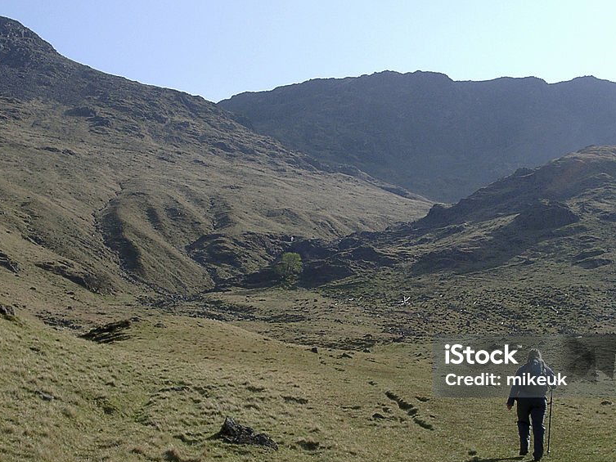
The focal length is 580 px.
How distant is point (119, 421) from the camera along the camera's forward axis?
70.9 feet

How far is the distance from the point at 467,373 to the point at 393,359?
17.1 m

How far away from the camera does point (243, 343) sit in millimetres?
58341

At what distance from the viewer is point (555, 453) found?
19932mm

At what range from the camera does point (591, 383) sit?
1881 inches

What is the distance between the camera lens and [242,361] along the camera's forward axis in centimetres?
4687

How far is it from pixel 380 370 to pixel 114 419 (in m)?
34.2

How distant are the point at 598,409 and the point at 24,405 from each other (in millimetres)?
30060

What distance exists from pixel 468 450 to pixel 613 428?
827cm

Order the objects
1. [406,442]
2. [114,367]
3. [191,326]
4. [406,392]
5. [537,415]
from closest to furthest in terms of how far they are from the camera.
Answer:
[537,415], [406,442], [114,367], [406,392], [191,326]

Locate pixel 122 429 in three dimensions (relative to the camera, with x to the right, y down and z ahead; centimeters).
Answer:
(-649, 701, 2056)

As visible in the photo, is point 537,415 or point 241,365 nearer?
point 537,415

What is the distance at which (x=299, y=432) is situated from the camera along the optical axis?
23297 millimetres

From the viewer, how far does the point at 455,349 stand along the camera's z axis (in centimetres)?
5891

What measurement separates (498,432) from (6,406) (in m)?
19.1

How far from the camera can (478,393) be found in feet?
126

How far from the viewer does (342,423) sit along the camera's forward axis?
26024mm

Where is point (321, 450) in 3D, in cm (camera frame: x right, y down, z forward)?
(52, 812, 2104)

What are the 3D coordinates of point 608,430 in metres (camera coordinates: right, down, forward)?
(13.15, 8.77, 24.12)

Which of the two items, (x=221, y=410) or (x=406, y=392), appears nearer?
(x=221, y=410)

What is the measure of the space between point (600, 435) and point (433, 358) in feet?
141

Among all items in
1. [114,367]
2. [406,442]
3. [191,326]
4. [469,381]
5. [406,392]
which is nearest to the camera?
[406,442]

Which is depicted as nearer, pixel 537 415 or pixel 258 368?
pixel 537 415
